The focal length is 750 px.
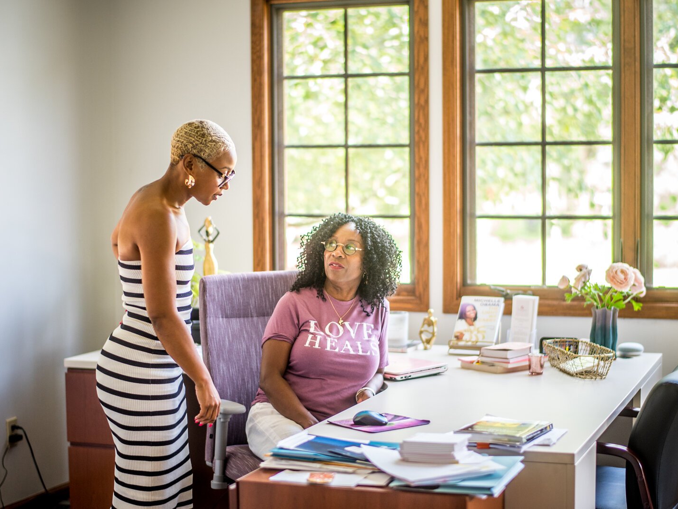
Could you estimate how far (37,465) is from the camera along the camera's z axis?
332 centimetres

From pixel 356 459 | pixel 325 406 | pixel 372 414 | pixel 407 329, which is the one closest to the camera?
pixel 356 459

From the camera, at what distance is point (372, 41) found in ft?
11.6

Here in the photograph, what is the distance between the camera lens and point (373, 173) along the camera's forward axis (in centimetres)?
356

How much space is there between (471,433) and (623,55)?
2.13m

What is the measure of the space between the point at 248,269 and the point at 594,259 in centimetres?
161

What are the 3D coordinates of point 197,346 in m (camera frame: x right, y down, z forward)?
(-0.56, 0.37, 2.99)

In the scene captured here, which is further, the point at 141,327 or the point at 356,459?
the point at 141,327

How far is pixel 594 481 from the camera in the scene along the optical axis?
6.18ft

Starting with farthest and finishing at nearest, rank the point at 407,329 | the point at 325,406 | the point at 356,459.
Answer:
the point at 407,329 > the point at 325,406 > the point at 356,459

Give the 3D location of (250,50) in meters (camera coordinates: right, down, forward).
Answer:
(-0.43, -0.98, 3.58)

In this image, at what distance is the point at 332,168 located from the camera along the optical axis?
3.61 m

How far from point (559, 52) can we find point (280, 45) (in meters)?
1.31

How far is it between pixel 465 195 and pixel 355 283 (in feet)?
3.66

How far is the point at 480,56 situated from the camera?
341 centimetres

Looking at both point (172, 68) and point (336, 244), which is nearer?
point (336, 244)

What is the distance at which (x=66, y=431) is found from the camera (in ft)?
10.4

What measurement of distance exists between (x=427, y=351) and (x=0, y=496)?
1.89 m

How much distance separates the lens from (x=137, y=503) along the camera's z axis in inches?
81.7

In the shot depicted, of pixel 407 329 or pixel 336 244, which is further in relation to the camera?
pixel 407 329

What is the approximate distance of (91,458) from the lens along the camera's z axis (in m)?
2.92

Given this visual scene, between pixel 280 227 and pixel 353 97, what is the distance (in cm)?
72

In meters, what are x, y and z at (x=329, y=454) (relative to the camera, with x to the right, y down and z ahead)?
(-0.02, 0.42, 1.58)
